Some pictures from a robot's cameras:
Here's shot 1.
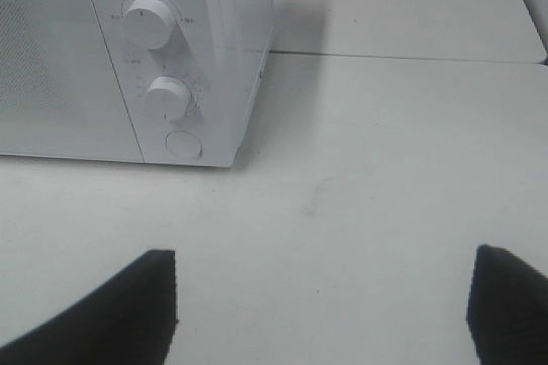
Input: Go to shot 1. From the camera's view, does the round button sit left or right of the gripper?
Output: left
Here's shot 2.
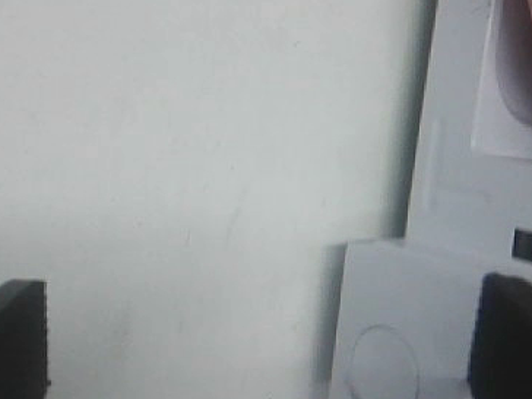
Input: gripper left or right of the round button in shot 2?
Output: left
